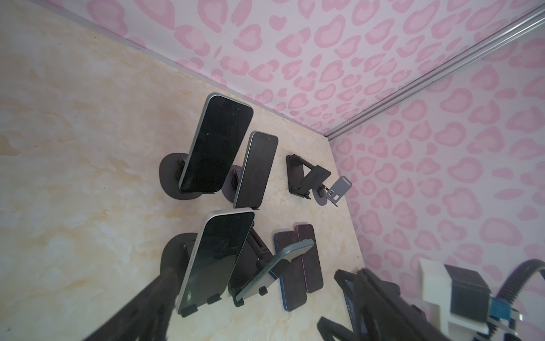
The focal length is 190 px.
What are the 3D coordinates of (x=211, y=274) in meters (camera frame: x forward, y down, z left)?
(0.244, 0.124, 0.069)

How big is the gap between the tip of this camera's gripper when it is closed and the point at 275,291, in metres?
0.349

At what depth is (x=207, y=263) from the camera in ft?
0.752

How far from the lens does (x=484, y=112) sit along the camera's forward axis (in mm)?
548

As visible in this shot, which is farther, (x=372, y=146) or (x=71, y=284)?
(x=372, y=146)

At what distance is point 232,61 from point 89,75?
0.920 feet

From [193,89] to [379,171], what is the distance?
2.289ft

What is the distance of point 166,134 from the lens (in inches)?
13.71

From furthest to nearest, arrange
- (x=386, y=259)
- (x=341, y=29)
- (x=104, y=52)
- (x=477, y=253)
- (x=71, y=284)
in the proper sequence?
(x=386, y=259)
(x=477, y=253)
(x=341, y=29)
(x=104, y=52)
(x=71, y=284)

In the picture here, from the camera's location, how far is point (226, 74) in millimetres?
494

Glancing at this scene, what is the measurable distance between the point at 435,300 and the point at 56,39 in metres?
0.564

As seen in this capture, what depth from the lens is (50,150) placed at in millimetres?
239

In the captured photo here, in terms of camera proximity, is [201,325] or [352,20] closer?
[201,325]

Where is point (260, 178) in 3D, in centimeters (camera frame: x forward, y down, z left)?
(37.8, 1.5, 1.0)

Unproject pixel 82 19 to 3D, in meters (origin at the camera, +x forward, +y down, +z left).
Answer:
(0.328, -0.244, 0.315)

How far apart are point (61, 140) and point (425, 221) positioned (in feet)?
2.951

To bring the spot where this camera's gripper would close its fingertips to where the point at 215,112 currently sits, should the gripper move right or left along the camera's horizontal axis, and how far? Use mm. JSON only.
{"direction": "left", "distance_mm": 62}

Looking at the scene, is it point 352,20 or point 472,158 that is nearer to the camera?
point 352,20

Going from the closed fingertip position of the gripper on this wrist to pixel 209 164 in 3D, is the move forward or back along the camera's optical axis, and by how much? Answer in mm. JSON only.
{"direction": "forward", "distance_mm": 186}

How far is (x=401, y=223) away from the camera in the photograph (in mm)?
670

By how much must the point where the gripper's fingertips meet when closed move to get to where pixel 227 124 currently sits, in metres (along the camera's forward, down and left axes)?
(0.165, -0.109, 0.051)

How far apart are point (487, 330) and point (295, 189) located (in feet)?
1.288

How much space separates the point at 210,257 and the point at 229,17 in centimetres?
41.1

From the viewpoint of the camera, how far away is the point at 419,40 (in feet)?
1.675

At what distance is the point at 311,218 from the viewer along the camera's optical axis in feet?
1.846

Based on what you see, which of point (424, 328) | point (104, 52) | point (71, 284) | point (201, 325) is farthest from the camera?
point (104, 52)

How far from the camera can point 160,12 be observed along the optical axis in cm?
35.1
